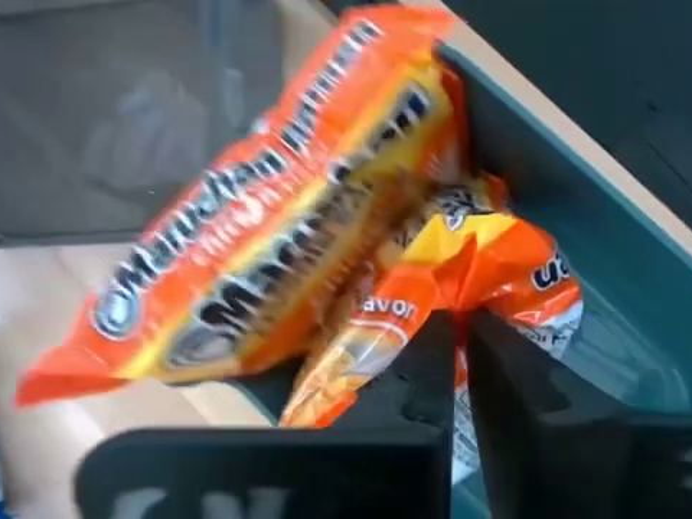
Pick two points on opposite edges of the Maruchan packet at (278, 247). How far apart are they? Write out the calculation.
Actual span ≈ 4.8 cm
Edge pixels: (201, 179), (333, 297)
Apparent span = √((333 − 201)² + (297 − 179)²) = 177 px
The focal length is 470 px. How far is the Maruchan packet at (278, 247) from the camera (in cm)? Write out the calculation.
Depth = focal length × actual span ÷ apparent span = 470 × 4.8 ÷ 177 = 12.7 cm
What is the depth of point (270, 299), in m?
0.13
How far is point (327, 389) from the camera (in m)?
0.11
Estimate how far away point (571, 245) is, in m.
0.19
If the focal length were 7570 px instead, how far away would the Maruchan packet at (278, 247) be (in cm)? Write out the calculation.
Depth = focal length × actual span ÷ apparent span = 7570 × 4.8 ÷ 177 = 205.3 cm
